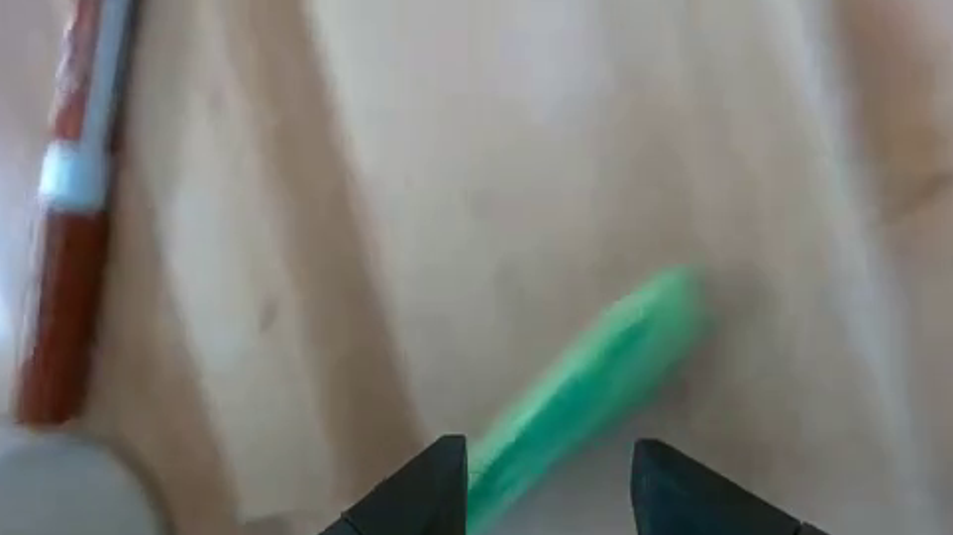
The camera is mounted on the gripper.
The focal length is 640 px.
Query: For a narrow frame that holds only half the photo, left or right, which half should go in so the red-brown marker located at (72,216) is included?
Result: left
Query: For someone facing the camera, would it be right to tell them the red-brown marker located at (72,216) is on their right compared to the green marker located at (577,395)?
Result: yes
